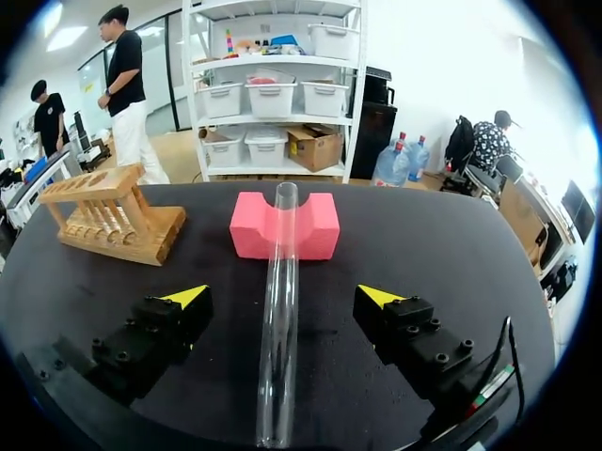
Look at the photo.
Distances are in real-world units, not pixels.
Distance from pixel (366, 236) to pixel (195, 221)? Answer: 174mm
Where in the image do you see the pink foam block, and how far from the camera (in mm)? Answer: (251, 229), 141mm
